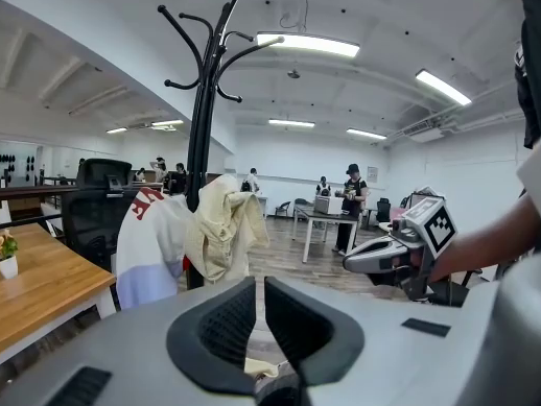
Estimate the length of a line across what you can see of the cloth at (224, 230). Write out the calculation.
Real size: about 21.0 cm
Edges: (199, 270), (250, 193)
Size in the image = sqrt((250 - 199)^2 + (270 - 193)^2) = 92 px
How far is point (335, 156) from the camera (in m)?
4.865
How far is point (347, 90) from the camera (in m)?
2.753
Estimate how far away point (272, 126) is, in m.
4.961
